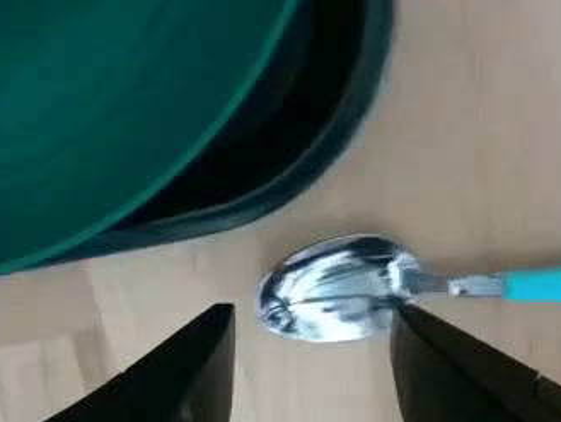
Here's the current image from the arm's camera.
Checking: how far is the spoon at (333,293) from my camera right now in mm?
around 199 mm

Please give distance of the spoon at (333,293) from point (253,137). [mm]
around 62 mm

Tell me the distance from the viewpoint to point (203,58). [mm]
around 167 mm

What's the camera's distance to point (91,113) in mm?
around 184 mm

